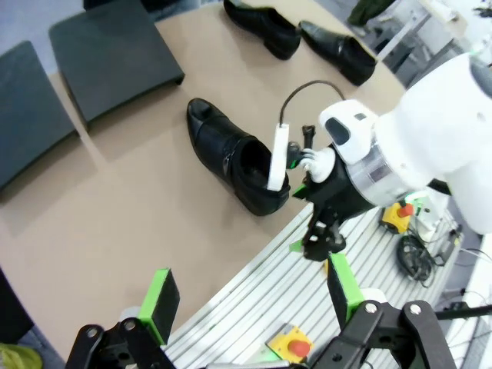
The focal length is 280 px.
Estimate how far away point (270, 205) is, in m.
0.479
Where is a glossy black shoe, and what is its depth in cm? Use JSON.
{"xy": [234, 157], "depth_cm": 46.5}
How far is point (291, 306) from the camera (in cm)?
63.2
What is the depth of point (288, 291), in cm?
64.3
